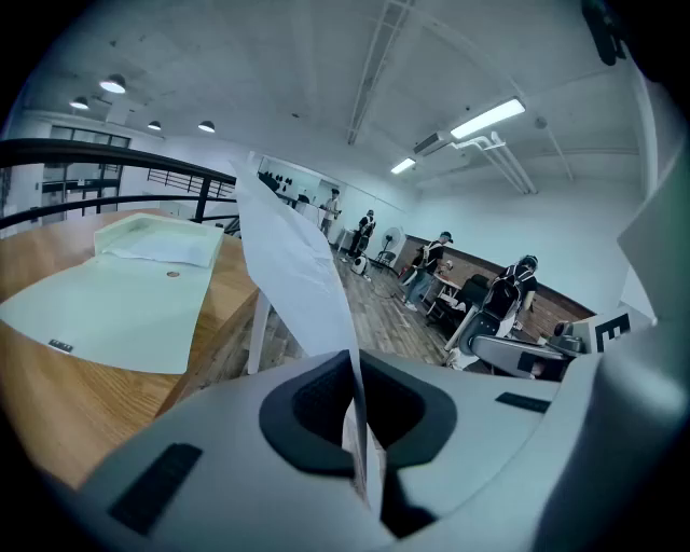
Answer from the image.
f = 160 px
Along the viewing direction, how far away is the surface at (385, 164)?
1) 4.87 meters
2) 21.62 meters
3) 8.01 meters
4) 13.15 meters
Answer:
1)
closer to camera: the surface at (443, 265) or the surface at (362, 332)?
1) the surface at (443, 265)
2) the surface at (362, 332)
Answer:
2)
How far would I have to move to get from the surface at (443, 265) to the surface at (482, 195) in a straight line?
1) 3.57 meters
2) 1.08 meters
3) 1.97 meters
4) 0.60 meters
Answer:
3)
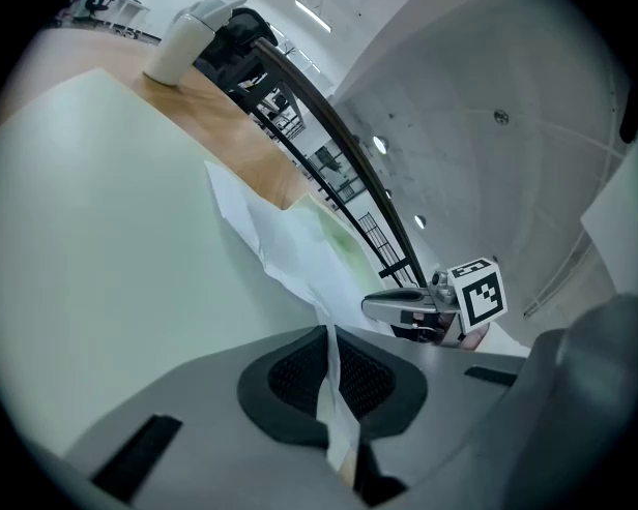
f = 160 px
Along the viewing direction, how far away is the surface at (311, 201)?
1) 0.49 meters
2) 0.24 meters
3) 0.12 meters
4) 0.06 meters
Answer:
2)
closer to camera: the surface at (377, 362) or the surface at (454, 278)?
1) the surface at (454, 278)
2) the surface at (377, 362)
Answer:
2)
How far would I have to move to get from the surface at (210, 136) to the surface at (376, 249) in a straight line?
1) 1.06 meters
2) 2.25 meters
Answer:
1)
